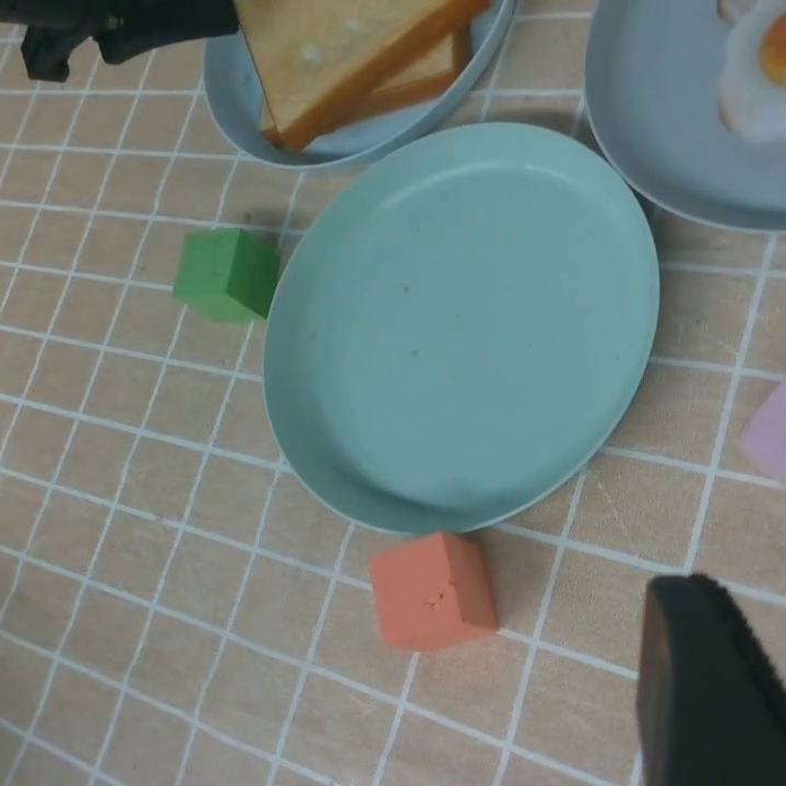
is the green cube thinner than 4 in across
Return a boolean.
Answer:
true
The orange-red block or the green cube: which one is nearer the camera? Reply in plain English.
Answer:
The orange-red block is in front.
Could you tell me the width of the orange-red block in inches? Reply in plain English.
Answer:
About 1.8 in across.
